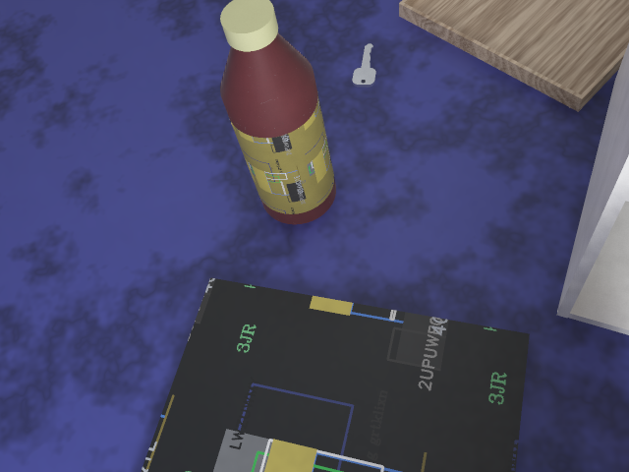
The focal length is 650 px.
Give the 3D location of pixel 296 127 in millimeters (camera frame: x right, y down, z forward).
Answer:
(-11, -67, 401)

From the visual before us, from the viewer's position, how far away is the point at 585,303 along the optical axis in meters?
0.423

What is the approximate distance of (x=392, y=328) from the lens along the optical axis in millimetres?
426

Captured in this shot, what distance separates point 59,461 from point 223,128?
0.284 metres

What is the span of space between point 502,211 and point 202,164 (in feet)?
0.785

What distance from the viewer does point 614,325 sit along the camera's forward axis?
1.355 ft

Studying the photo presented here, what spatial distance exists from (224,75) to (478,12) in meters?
0.284

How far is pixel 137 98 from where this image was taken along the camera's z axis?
58.2cm

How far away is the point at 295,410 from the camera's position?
40.8 cm

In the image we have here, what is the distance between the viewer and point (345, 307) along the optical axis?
0.439 m

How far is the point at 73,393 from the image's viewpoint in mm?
449

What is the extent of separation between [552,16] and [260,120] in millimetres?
312

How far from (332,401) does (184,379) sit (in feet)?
0.328

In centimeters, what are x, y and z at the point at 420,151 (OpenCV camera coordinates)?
(8.2, -6.6, 50.9)

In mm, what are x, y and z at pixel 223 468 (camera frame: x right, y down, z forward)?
(-55, 142, 397)

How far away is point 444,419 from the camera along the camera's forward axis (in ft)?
1.289

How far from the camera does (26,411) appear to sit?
1.468 ft
